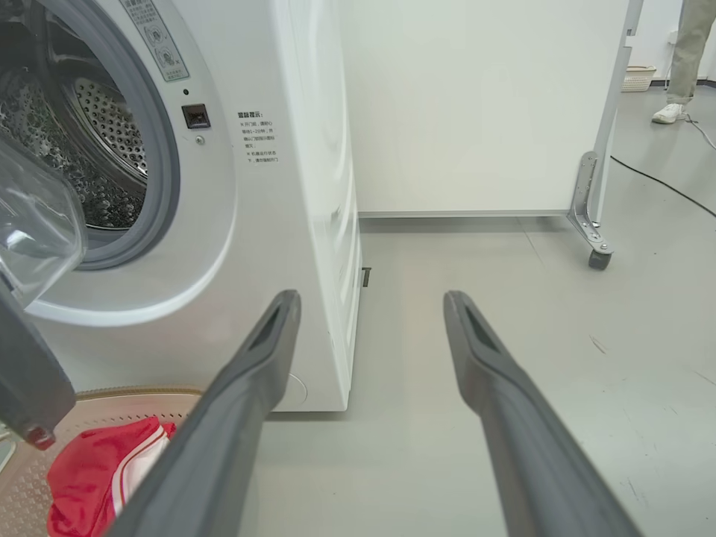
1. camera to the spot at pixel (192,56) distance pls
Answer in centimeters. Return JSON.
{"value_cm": 26.5}
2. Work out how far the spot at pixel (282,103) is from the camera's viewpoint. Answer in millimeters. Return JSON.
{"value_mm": 273}
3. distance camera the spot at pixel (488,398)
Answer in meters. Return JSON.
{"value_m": 0.074}
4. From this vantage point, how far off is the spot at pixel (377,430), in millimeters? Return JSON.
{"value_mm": 495}
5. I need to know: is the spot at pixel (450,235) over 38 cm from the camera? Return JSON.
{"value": true}
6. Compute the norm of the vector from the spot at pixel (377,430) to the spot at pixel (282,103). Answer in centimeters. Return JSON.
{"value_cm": 41.4}
